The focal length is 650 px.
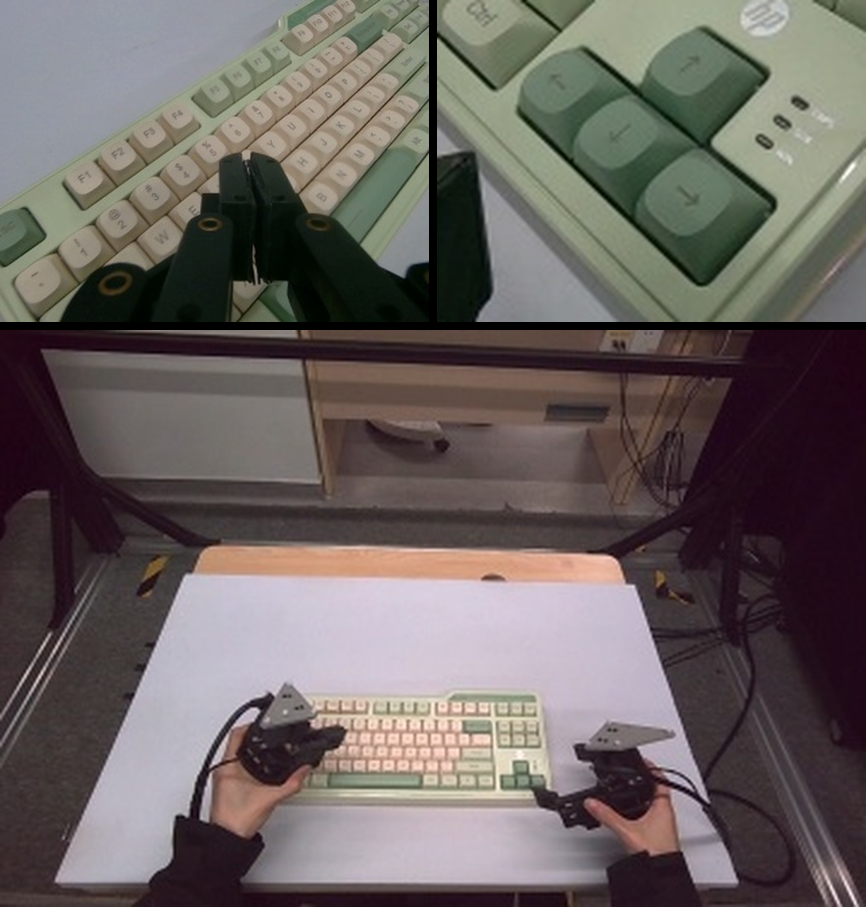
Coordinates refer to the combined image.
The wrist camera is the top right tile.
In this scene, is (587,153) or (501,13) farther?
(501,13)

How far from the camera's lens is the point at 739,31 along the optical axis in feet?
0.42

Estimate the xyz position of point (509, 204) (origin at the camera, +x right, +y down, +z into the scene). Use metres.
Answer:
(-0.032, 0.010, 0.155)

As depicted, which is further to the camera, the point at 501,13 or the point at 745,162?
the point at 501,13

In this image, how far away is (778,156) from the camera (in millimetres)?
115

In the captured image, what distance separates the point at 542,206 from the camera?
12.9 centimetres

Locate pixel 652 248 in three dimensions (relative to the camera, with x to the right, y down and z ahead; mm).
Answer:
(1, 15, 116)

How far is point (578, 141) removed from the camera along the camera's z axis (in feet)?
0.40

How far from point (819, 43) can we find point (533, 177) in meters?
0.06

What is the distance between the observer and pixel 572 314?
0.14 m

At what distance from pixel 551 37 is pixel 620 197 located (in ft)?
0.15

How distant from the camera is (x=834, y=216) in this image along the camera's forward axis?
0.11 m

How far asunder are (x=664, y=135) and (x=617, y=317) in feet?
0.14

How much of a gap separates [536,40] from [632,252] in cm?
5.5

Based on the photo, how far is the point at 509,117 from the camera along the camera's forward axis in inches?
5.47

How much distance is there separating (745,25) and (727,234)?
45mm

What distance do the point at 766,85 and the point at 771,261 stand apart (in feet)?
0.11

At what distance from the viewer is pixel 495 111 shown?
14.1 centimetres

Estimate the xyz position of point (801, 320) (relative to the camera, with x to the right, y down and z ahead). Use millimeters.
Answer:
(29, 31, 125)

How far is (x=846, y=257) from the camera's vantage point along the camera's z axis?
0.12m

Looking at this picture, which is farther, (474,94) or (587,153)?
(474,94)
